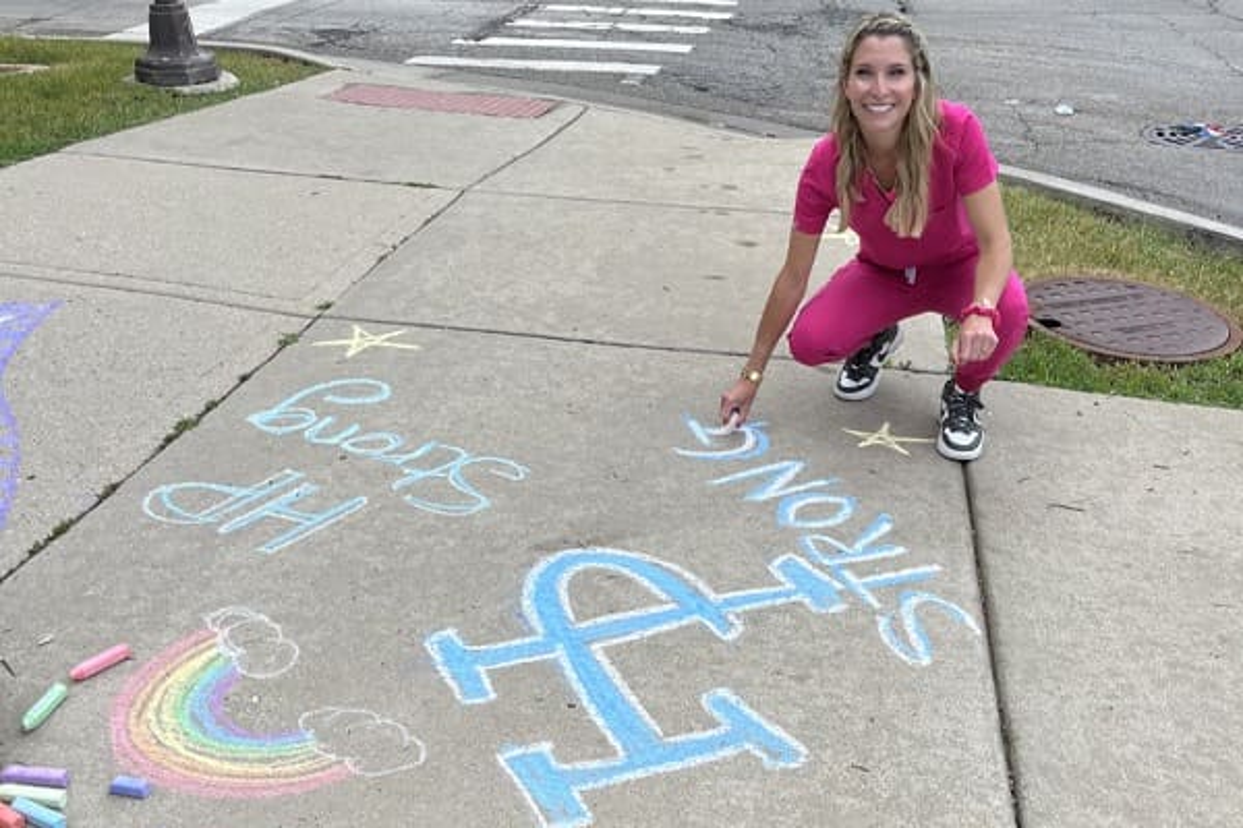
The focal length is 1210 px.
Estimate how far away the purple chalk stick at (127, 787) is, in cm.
220.1
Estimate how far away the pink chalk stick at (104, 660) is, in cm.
252.7
